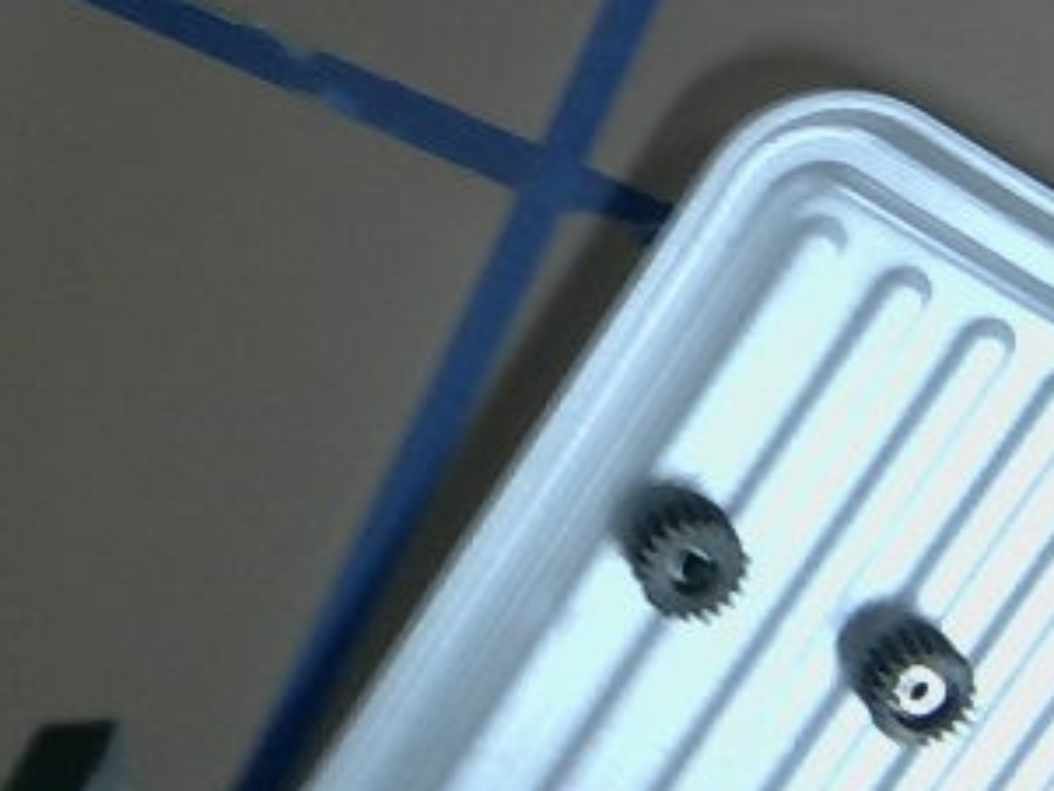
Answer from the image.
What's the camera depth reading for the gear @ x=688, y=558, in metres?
about 0.318m
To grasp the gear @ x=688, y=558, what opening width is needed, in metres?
about 0.024m
